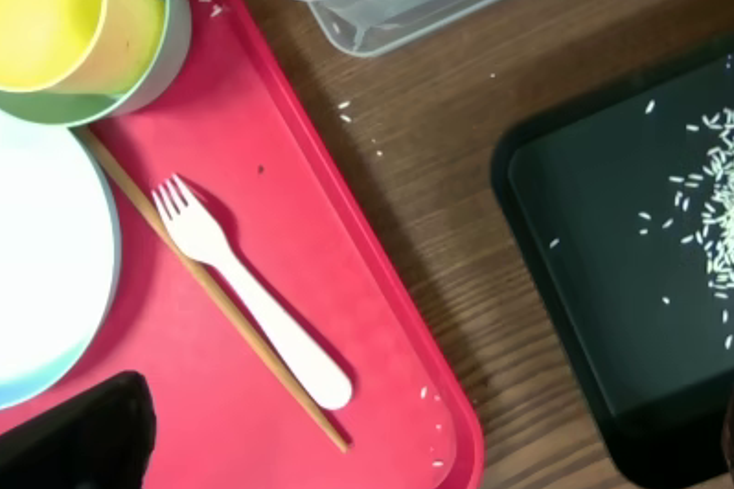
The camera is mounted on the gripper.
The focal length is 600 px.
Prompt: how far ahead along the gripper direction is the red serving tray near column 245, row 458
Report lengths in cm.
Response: about 16 centimetres

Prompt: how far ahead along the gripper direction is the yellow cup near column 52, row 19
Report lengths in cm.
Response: about 21 centimetres

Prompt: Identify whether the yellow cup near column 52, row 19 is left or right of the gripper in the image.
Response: left

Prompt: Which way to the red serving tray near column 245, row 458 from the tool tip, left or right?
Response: left

